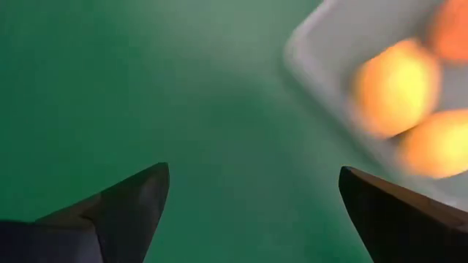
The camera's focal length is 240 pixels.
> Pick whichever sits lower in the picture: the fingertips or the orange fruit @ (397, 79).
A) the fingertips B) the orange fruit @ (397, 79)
A) the fingertips
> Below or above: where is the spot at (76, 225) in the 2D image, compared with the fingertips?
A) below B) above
A) below
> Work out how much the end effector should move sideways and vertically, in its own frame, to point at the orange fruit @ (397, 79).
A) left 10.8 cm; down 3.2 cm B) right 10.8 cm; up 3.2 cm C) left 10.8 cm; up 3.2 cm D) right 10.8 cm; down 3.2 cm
B) right 10.8 cm; up 3.2 cm
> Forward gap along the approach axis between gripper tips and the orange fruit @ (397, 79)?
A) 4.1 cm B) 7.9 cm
B) 7.9 cm
